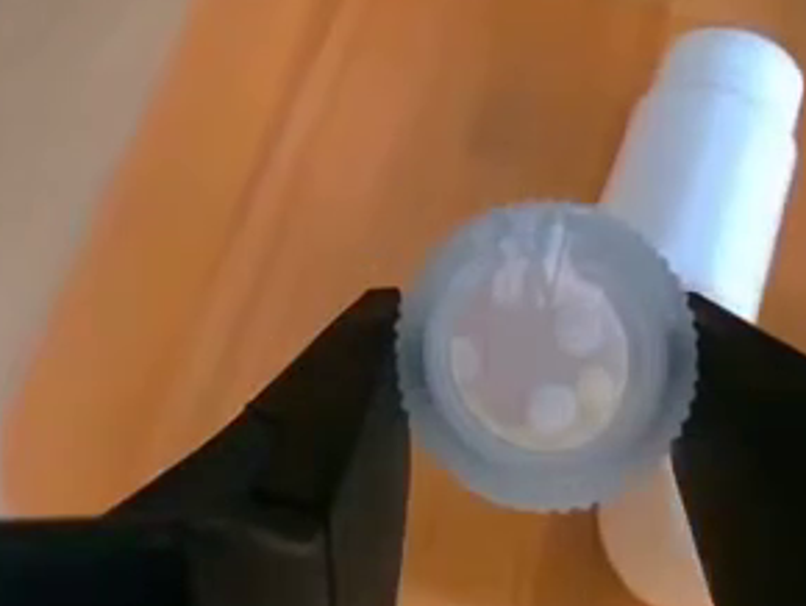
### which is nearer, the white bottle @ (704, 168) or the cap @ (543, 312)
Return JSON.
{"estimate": "cap"}

